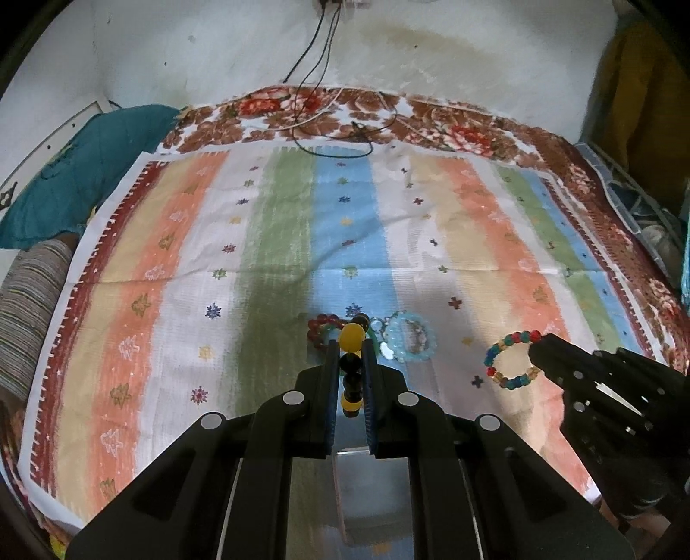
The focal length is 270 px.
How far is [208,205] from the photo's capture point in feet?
1.438

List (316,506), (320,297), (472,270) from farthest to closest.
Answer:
(472,270), (320,297), (316,506)

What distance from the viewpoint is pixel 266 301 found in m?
0.335

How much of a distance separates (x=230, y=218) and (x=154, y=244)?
15.2 centimetres

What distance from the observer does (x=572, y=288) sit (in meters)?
0.400

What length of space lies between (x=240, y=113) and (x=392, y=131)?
47.2cm

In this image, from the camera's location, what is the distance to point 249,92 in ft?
2.236

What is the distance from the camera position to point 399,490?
0.210 meters

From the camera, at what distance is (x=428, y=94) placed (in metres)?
0.741

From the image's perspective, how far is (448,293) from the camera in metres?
0.361

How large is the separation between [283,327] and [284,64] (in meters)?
0.843

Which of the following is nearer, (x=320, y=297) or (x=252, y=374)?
(x=252, y=374)

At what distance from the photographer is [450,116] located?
0.716m

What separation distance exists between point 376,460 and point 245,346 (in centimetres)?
19.7

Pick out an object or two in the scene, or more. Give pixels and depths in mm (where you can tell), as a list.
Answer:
- pale blue bracelet (408, 343)
- striped cloth (276, 241): 397 mm
- red bracelet (321, 330)

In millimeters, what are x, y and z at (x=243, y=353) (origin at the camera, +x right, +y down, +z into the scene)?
(-125, 82, 287)

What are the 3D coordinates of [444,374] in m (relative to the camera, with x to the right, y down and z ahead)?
(0.114, 0.110, 0.293)

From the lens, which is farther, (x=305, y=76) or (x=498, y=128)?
(x=498, y=128)
